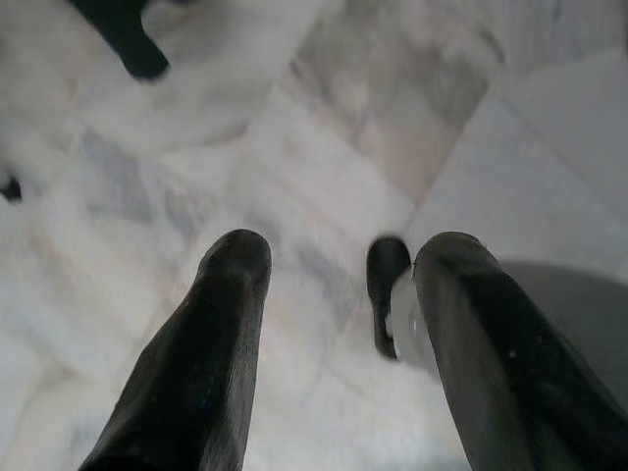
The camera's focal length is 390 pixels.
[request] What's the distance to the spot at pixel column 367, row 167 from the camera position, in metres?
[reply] 0.617
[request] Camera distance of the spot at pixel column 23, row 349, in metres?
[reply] 0.637
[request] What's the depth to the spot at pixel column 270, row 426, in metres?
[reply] 0.619
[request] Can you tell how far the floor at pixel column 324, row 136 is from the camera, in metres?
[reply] 0.619
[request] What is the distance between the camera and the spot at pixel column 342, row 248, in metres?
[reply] 0.616
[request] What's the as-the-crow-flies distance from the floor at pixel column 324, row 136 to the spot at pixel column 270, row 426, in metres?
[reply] 0.464
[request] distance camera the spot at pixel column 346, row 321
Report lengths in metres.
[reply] 0.614
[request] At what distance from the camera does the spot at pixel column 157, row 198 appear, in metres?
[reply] 0.628
